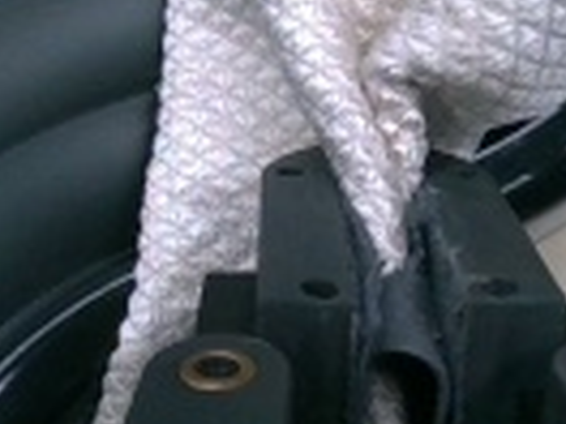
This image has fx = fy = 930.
Which one is closer up, the spot at pixel column 353, row 374 or the spot at pixel column 490, row 92?
The spot at pixel column 353, row 374.
What's the z-distance of the spot at pixel column 340, row 400 from the camera? (in inches)
3.1 inches.
Checking: how far is the spot at pixel column 349, row 241 from my camera right now? (in inches)
3.5 inches.
From the camera, how far is the spot at pixel column 255, row 156? (in inches)
4.5 inches.
Is the spot at pixel column 289, row 182 nearer than 3 inches to the camera or not? (yes/no)
No.
Give me the depth of the spot at pixel column 392, row 241. (in inches)
3.8 inches.
Report the point-to-point distance between the spot at pixel column 392, row 241 and the spot at pixel column 340, row 400. (in inches)
0.9 inches.
